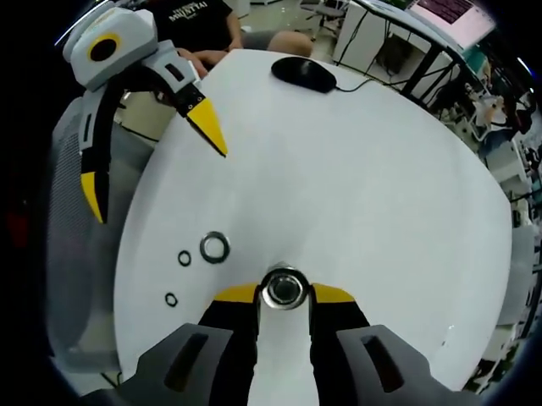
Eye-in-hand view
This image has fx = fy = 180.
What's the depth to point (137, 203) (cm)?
approximately 19.2 cm
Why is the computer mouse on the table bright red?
The computer mouse is black, not red.
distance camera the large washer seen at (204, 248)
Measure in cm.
approximately 18.3 cm
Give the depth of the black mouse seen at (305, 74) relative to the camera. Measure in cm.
approximately 22.2 cm
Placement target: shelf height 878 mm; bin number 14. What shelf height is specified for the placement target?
878 mm
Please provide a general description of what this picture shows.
A gripper with yellow-tipped fingers holds a round metal object above a white table bearing several ring-shaped parts, while a second gripper with yellow tips and a person are visible at the upper left.
